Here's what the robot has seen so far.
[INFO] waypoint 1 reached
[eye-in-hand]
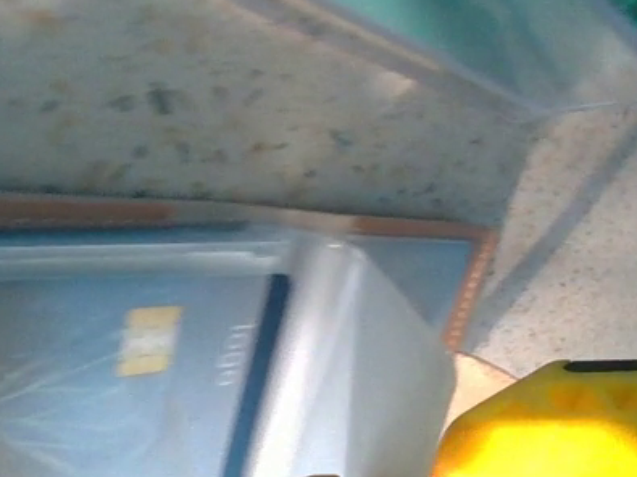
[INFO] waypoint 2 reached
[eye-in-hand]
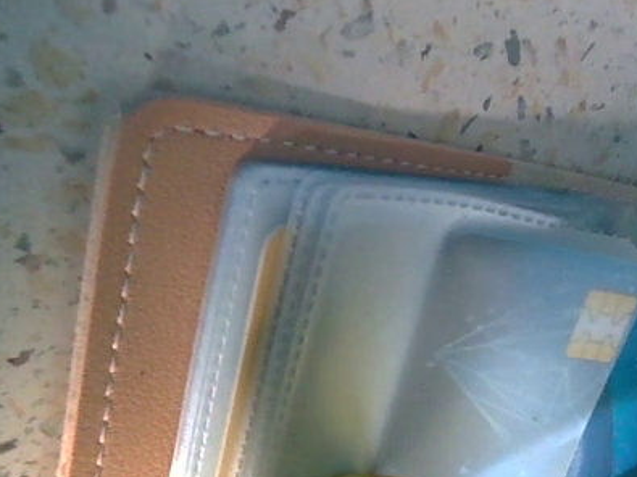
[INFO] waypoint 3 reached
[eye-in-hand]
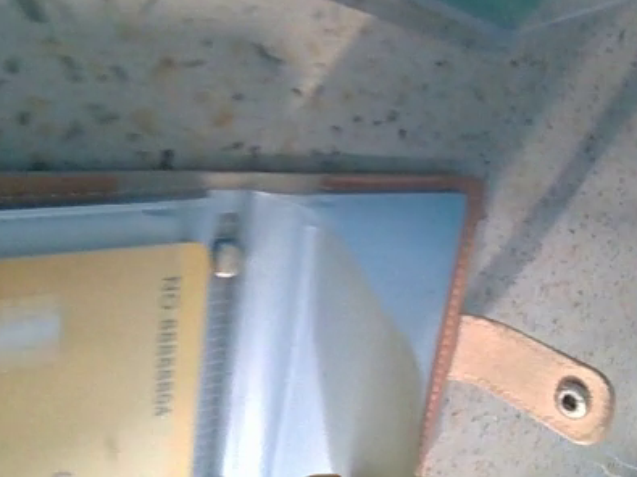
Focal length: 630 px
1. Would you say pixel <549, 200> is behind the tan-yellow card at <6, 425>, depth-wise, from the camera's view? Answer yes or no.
yes
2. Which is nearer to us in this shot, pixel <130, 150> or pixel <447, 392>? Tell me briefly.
Pixel <130, 150> sits closer.
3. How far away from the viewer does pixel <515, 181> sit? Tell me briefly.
The depth is 187 mm.
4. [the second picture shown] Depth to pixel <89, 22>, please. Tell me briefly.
Somewhere near 59 mm.
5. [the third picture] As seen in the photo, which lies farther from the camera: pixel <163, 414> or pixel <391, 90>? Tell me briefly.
Pixel <391, 90>.
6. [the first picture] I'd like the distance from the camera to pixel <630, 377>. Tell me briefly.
Roughly 130 mm from the viewpoint.
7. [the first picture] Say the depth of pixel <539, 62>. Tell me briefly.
It's about 147 mm away.
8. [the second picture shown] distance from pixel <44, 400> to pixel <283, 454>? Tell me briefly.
About 28 mm apart.
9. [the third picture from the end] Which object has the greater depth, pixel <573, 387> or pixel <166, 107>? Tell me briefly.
My answer is pixel <573, 387>.
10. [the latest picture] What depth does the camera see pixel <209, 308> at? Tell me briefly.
Estimated at 109 mm.
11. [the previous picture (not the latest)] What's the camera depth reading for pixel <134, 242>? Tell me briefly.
Its depth is about 64 mm.
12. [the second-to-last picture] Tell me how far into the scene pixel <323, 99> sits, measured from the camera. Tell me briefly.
About 76 mm.
